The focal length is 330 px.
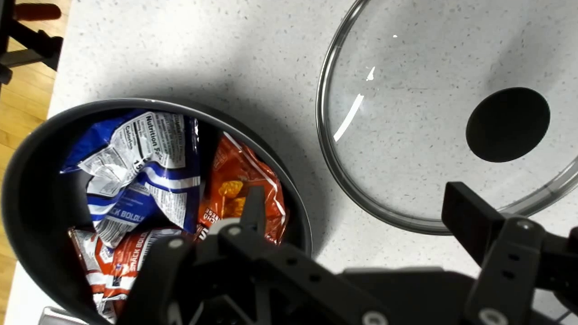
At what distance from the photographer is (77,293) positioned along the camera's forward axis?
0.358m

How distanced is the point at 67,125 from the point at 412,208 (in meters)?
0.338

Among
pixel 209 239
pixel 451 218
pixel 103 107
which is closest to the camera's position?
pixel 209 239

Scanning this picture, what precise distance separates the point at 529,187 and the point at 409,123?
0.482 ft

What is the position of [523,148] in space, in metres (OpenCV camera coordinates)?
(0.227, -0.014, 0.321)

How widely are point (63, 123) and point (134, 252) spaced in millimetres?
135

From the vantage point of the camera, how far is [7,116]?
1259 millimetres

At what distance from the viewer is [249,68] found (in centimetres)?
29.7

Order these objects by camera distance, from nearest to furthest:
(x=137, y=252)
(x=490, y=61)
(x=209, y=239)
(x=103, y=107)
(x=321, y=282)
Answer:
(x=321, y=282) < (x=209, y=239) < (x=103, y=107) < (x=490, y=61) < (x=137, y=252)

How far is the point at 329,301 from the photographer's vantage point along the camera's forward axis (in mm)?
75

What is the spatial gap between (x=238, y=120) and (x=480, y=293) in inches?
9.72

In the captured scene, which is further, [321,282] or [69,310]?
[69,310]

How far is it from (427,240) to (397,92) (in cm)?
17.6

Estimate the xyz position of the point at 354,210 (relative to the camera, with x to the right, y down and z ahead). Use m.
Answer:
(0.071, 0.052, 0.359)

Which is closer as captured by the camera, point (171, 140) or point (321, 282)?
point (321, 282)

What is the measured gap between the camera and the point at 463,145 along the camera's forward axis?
32.2 cm

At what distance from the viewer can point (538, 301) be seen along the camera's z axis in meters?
0.407

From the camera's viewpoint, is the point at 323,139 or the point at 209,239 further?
the point at 323,139

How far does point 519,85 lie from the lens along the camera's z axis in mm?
296

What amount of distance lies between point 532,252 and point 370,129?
0.759 ft

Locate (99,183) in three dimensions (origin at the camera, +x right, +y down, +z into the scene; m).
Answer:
(-0.172, 0.019, 0.304)

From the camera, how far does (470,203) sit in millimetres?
136

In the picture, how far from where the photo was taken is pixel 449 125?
1.029 ft
